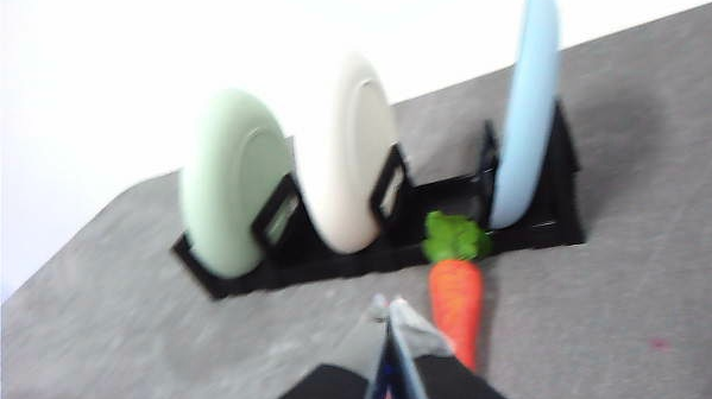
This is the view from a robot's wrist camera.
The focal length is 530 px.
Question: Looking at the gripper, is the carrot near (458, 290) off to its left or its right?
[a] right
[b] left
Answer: a

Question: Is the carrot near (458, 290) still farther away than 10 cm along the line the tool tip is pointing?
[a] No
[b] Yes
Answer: b

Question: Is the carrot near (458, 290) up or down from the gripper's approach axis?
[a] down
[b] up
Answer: a

